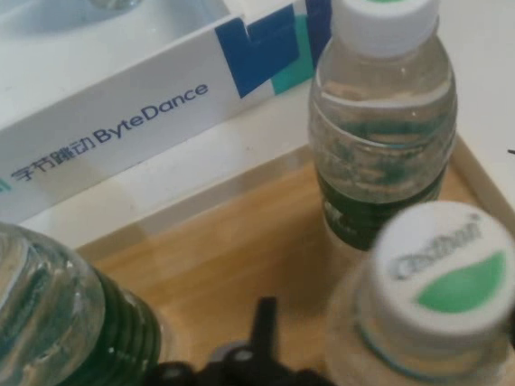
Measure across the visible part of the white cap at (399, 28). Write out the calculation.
Real size ≈ 3.0 cm
Endpoints: (333, 28), (435, 28)
Size in the image = 435 − 333 = 102 px
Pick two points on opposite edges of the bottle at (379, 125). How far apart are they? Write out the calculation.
Real size ≈ 5.6 cm
Endpoints: (309, 125), (455, 125)
Size in the image = 455 − 309 = 146 px
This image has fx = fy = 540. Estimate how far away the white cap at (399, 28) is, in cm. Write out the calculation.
Distance from the camera = focal length × real size / size in the image = 540 × 3.0 / 102 = 15.9 cm
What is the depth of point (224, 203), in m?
0.347
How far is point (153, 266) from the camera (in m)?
0.336
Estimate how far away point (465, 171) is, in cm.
33.2
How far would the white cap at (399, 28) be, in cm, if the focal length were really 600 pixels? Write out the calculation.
Distance from the camera = focal length × real size / size in the image = 600 × 3.0 / 102 = 17.6 cm
